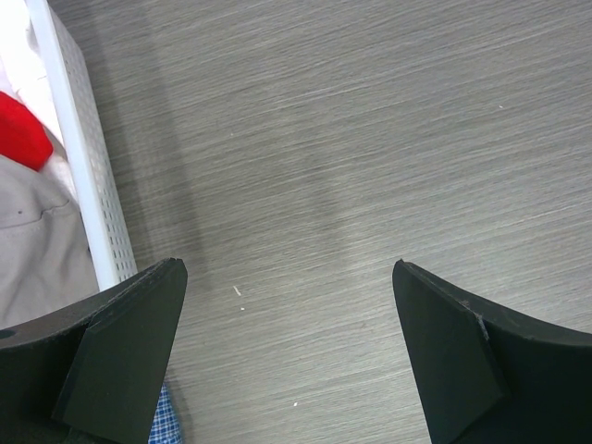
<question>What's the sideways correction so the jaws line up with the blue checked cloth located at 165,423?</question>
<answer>Estimate: 4.4 in left.</answer>
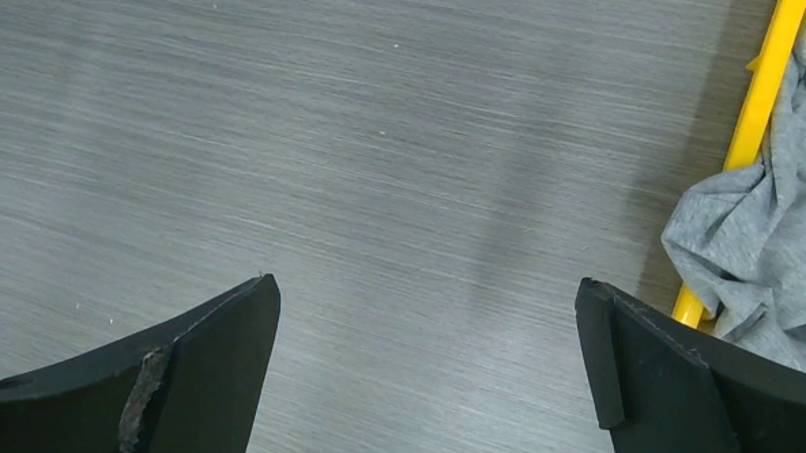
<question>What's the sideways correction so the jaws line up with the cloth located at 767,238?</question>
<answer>Estimate: 7.0 in right.</answer>
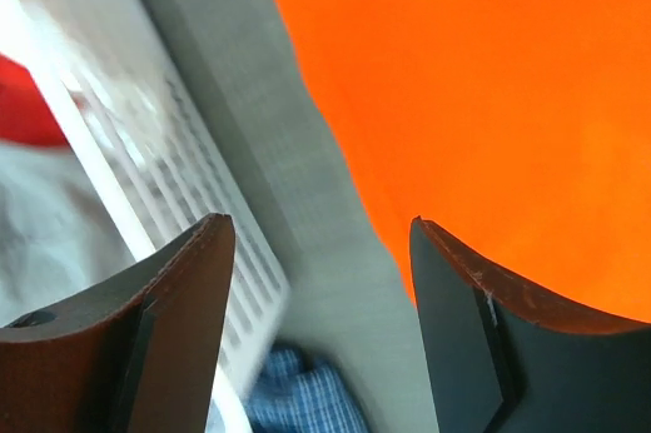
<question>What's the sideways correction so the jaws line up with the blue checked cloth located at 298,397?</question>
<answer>Estimate: 0.7 in left.</answer>
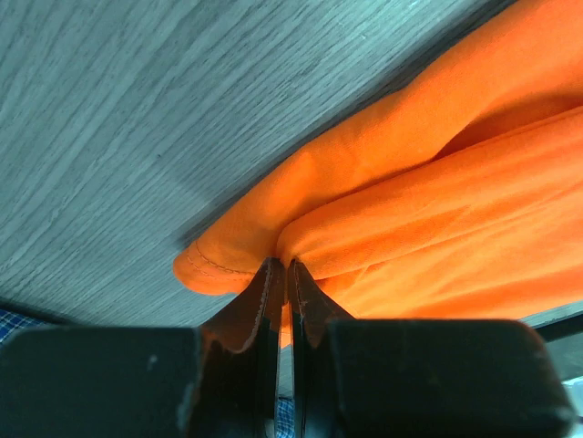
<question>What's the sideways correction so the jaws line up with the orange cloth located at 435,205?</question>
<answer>Estimate: 2.3 in right.</answer>
